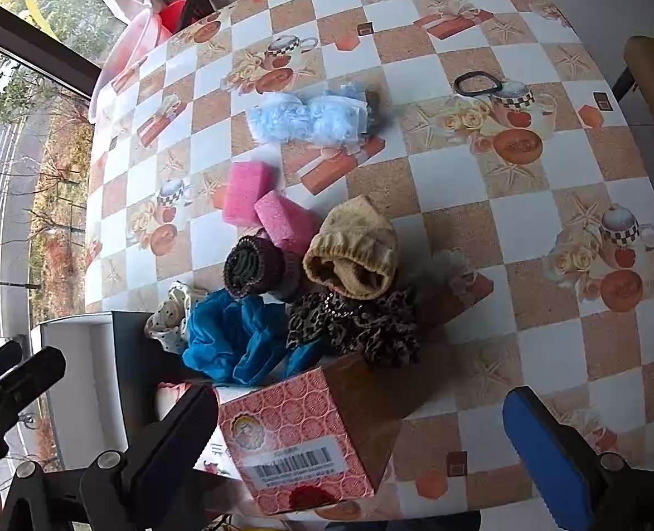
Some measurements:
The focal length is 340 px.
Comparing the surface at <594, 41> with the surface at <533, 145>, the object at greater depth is the surface at <594, 41>.
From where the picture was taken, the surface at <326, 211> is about 34 centimeters away.
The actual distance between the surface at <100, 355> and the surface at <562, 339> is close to 59 centimeters.
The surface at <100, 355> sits 43 centimeters from the camera.
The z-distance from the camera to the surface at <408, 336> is 26 centimeters.
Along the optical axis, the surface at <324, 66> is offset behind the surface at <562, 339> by 12 centimeters.
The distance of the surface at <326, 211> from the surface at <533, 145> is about 22 centimeters.
